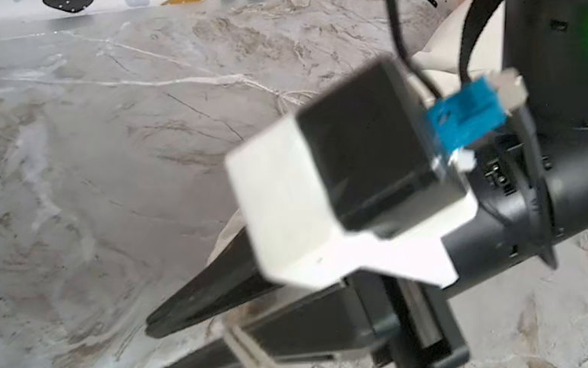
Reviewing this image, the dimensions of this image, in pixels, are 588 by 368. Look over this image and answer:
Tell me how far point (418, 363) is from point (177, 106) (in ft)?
1.399

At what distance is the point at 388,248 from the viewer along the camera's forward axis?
0.126 m

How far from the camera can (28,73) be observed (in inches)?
20.86

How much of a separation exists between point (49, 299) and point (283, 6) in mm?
453

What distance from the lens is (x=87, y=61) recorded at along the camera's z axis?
55.7 cm

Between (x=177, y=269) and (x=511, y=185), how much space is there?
32.3 centimetres

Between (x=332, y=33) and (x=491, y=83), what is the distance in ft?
2.018

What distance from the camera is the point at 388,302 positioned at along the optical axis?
17.0cm

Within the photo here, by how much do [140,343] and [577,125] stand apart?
0.343m

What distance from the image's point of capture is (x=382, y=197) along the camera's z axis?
103mm

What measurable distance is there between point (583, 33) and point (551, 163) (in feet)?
0.170

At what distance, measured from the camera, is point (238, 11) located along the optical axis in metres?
0.677

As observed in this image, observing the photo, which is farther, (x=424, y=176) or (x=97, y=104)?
(x=97, y=104)

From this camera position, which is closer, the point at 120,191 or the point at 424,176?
the point at 424,176

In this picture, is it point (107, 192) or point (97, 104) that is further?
point (97, 104)

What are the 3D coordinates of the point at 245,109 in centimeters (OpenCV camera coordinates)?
(-4.6, -7.5, 57.4)

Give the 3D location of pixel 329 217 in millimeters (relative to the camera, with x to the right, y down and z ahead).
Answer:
(8, 7, 108)

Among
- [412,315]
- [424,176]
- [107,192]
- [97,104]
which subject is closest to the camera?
[424,176]

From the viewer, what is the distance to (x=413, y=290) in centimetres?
17.4

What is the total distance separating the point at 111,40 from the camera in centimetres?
58.4

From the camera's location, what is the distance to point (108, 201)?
471mm

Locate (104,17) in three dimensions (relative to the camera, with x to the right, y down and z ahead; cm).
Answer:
(-19.6, -16.9, 60.4)

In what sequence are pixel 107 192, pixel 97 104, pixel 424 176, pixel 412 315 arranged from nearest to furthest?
pixel 424 176, pixel 412 315, pixel 107 192, pixel 97 104
